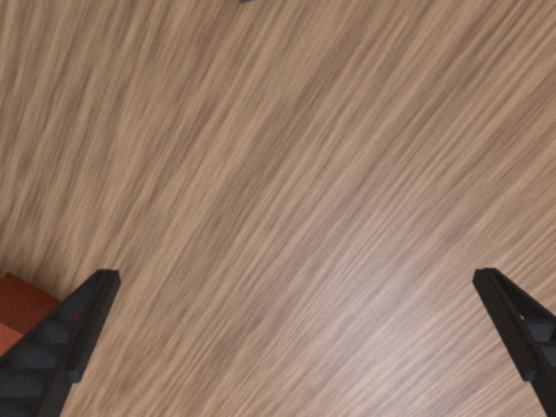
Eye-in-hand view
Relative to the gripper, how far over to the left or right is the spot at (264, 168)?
left: 0.4 inches
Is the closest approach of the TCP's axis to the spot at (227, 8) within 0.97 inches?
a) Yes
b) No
b) No
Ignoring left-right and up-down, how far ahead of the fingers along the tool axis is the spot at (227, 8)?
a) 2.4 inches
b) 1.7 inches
a) 2.4 inches
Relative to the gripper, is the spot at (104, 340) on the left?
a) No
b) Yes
b) Yes
